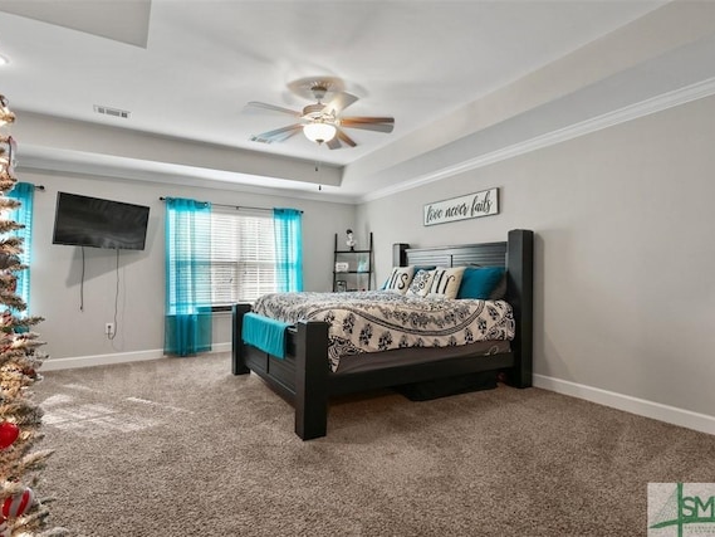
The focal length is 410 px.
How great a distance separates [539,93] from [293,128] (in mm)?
1911

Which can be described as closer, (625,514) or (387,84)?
(625,514)

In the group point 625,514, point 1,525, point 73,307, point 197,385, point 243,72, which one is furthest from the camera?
point 73,307

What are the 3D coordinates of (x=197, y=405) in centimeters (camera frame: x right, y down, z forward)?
(-128, 110, 334)

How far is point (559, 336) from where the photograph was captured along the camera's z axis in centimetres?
360

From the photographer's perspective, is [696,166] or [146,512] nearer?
[146,512]

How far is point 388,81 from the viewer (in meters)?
3.15

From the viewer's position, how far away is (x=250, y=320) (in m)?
3.94

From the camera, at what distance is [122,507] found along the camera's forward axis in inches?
75.4

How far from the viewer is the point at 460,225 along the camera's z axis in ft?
15.5

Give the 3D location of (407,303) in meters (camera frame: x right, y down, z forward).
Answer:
(0.42, 0.29, 3.36)

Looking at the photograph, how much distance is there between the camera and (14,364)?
4.64 ft

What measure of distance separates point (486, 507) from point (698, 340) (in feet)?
6.67

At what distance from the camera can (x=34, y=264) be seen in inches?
180

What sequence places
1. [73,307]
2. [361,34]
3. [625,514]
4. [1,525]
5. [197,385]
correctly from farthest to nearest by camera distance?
[73,307]
[197,385]
[361,34]
[625,514]
[1,525]

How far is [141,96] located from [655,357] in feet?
15.0

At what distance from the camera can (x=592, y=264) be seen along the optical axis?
3.35m

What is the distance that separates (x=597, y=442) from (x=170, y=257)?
16.1 ft

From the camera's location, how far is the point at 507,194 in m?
4.14

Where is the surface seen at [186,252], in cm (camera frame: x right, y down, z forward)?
(-219, -21, 535)

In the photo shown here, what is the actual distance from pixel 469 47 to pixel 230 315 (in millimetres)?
4485

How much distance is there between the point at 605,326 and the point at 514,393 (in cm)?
95
